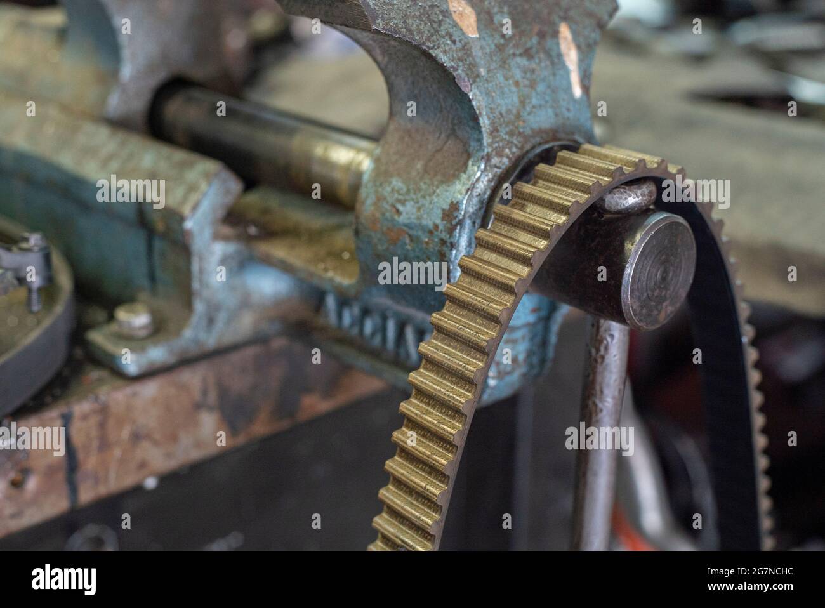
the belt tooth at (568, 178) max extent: 2.2 centimetres
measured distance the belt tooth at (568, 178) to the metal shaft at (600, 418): 9.2 centimetres
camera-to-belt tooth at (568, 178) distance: 46.4 centimetres
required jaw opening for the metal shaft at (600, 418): 1.1 centimetres
